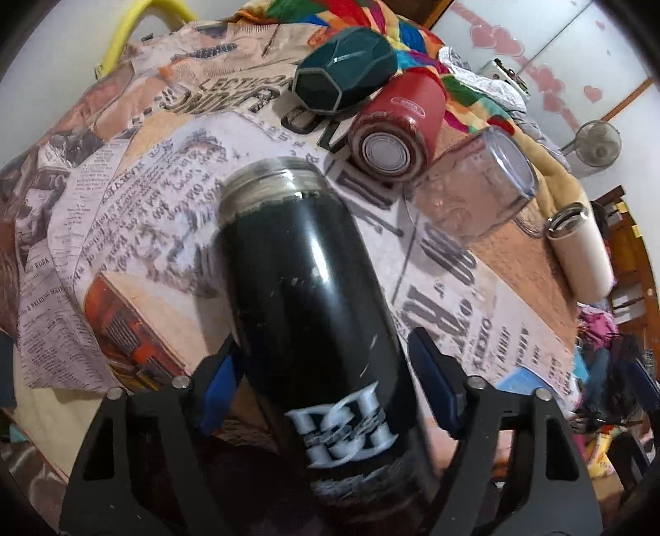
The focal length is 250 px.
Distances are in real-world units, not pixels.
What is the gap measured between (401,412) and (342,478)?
3.3 cm

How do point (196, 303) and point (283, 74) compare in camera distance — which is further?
point (283, 74)

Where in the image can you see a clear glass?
(479,194)

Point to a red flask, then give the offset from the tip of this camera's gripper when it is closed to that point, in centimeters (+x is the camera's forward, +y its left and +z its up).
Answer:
(396, 132), offset (0.5, -4.0, 11.6)

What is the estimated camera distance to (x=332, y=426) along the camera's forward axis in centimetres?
7.1

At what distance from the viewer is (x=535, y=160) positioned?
19.06 inches

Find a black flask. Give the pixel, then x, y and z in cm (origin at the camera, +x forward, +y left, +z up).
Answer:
[314,313], at (8.0, 0.5, -1.5)

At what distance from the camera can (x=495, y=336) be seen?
0.567 feet

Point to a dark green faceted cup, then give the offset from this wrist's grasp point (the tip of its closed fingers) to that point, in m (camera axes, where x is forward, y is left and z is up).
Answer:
(342, 74), offset (0.014, -0.009, 0.172)

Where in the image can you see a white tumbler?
(582,252)

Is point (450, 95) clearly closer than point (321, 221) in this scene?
No

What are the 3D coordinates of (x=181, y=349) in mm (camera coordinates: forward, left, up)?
(106, 74, -42)

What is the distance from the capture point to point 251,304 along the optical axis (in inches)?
3.28

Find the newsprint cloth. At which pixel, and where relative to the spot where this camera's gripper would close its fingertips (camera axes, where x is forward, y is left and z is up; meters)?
[157, 194], offset (-0.007, 0.105, 0.078)

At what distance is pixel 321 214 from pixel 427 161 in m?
0.097

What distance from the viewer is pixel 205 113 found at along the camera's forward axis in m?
0.180

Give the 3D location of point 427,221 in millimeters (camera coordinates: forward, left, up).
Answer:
(174, -71, 32)

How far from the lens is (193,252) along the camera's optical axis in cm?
12.3

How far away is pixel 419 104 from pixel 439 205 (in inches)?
2.80

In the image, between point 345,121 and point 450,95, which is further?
point 450,95

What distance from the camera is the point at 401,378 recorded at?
8.5cm

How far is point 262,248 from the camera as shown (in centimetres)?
8.4

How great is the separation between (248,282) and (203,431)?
0.176 feet
